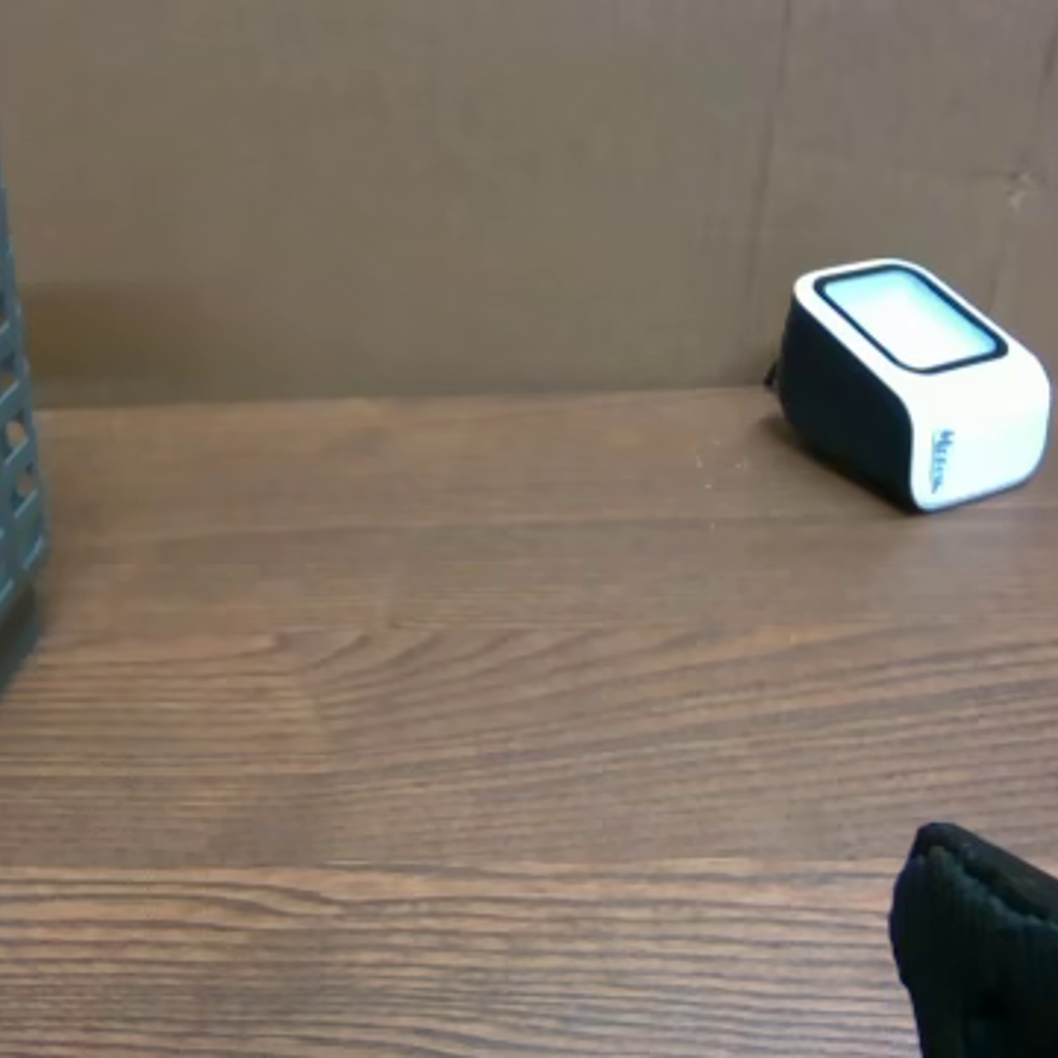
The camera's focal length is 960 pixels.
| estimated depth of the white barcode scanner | 44.8 centimetres |
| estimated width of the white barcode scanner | 14.7 centimetres |
